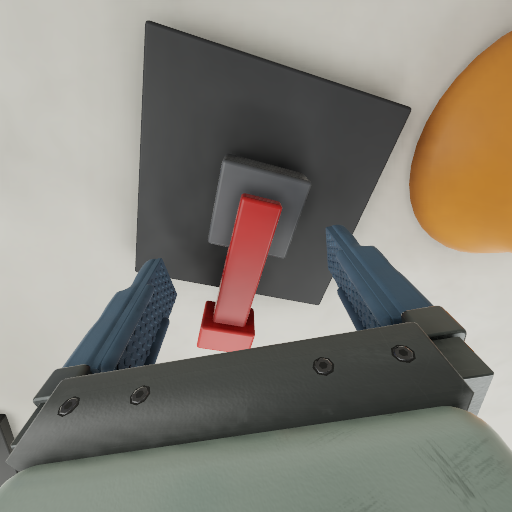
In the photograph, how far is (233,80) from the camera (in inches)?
5.19

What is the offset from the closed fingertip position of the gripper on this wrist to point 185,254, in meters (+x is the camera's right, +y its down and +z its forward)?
(-0.044, -0.005, 0.026)

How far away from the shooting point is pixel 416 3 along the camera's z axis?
13.5cm

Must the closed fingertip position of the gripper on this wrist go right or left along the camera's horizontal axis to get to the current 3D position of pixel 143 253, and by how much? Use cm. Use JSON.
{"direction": "left", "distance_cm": 7.3}

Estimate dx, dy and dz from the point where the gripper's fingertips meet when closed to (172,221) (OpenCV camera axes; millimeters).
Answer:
(-49, -26, 14)

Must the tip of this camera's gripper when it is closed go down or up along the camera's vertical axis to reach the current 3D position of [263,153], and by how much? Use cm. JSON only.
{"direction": "up", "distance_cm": 6.4}

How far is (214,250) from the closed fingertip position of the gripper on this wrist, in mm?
35

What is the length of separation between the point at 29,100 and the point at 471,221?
0.904 ft

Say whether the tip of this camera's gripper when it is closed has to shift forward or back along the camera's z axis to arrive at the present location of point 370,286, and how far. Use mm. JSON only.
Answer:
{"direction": "back", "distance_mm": 60}

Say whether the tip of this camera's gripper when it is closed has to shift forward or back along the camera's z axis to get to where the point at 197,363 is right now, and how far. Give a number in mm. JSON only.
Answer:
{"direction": "back", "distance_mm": 88}

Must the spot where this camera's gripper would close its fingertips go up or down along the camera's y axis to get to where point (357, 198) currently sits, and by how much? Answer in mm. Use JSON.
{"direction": "up", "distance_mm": 41}

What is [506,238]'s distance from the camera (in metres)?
0.15

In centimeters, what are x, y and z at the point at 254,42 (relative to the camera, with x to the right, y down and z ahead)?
(-0.1, -11.7, 14.0)

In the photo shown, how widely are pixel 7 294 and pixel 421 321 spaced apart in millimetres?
290

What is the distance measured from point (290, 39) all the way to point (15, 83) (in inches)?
6.16

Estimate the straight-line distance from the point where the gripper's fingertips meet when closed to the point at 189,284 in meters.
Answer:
0.08

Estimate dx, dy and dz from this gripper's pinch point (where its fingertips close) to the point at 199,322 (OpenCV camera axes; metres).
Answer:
(-0.047, 0.057, 0.083)

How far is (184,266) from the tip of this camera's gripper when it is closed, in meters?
0.06

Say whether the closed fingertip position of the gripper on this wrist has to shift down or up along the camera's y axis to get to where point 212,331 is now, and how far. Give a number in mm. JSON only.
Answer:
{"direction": "down", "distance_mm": 44}

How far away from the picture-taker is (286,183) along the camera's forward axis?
133 millimetres
